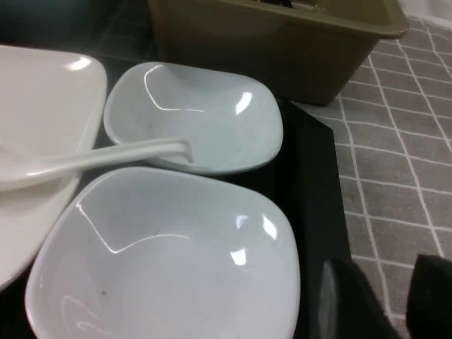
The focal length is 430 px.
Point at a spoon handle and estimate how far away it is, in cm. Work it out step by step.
Location: (129, 152)
Edge pixels: (41, 163), (190, 148)
Size in the image = √((190 - 41)² + (163 - 148)²) = 150 px
Actual size ≈ 9.4 cm
Distance from the camera = focal length · actual size / size in the image = 430 · 9.4 / 150 = 26.9 cm
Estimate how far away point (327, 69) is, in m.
0.36
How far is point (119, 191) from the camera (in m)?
0.25
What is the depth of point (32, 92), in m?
0.33
